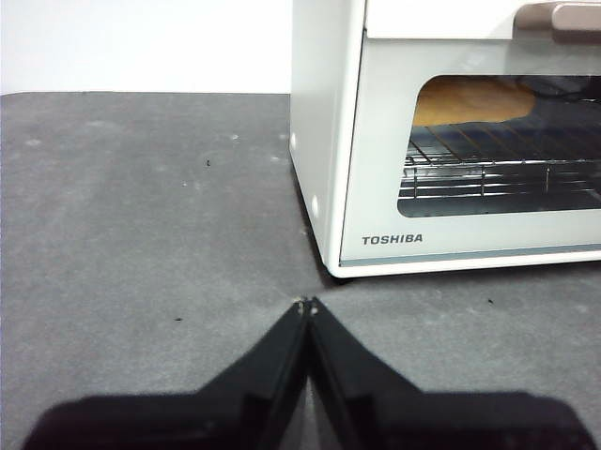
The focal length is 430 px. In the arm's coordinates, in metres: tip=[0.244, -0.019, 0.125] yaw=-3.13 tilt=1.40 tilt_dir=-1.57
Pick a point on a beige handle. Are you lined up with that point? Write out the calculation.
Beige handle: at (573, 22)
Spot straight below the gripper: below the image
Error right in the image ≈ 0.110 m
Error up in the image ≈ 0.112 m
Image right, in the arm's axes = (cos(yaw), sin(yaw)) = (cos(-3.13), sin(-3.13)) = (-1.000, -0.012)
Image up, in the arm's axes = (-sin(yaw), cos(yaw)) = (0.012, -1.000)
Move = error right * image right + error up * image up = 0.110 * (-1.000, -0.012) + 0.112 * (0.012, -1.000) = (-0.109, -0.113) m
New position = tip + move = (0.244, -0.019) + (-0.109, -0.113) = (0.135, -0.132) m
Distance to move = sqrt((-0.109)^2 + (-0.113)^2) = 0.157 m
Lined up (within 0.02 m)? 0.157 >= 0.02, so no
